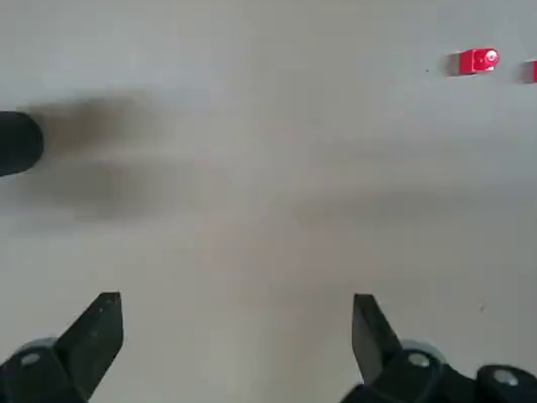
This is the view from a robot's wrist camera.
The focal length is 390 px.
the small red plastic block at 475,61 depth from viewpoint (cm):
55
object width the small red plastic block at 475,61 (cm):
3
